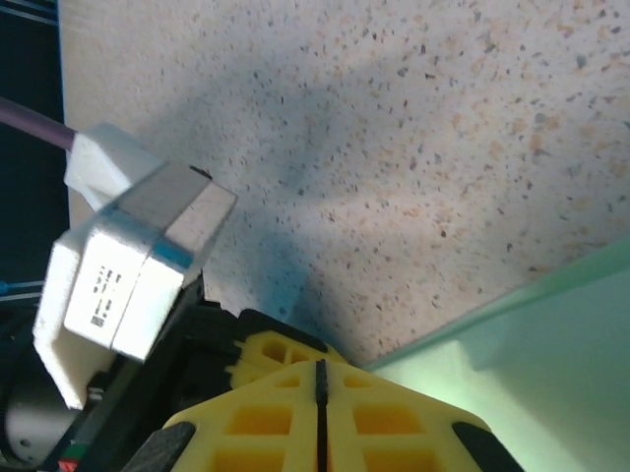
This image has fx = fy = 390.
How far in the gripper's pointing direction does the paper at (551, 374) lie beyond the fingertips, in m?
About 0.013 meters
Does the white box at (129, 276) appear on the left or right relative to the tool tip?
Left
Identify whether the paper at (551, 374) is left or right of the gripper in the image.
Right
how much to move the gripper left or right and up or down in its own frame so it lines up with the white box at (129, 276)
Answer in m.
Left by 0.044 meters / up by 0.026 meters
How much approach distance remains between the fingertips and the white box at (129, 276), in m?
About 0.006 meters
